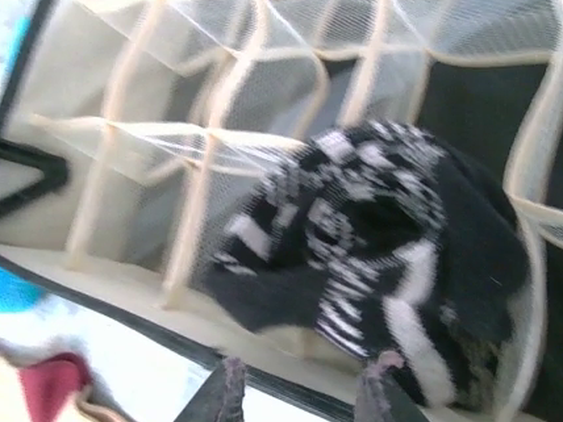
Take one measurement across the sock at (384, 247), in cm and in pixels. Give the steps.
Actual span: about 6.9 cm
Edge pixels: (342, 349), (432, 136)
Apparent span = sqrt((432 - 342)^2 + (349 - 136)^2) = 231 px
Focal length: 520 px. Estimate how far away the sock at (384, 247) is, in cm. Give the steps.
Depth = focal length * actual span / apparent span = 520 * 6.9 / 231 = 15.5 cm
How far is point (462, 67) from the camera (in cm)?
26.5
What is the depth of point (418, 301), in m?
0.142
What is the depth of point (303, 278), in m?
0.152
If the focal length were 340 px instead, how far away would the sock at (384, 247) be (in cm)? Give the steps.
Depth = focal length * actual span / apparent span = 340 * 6.9 / 231 = 10.2 cm
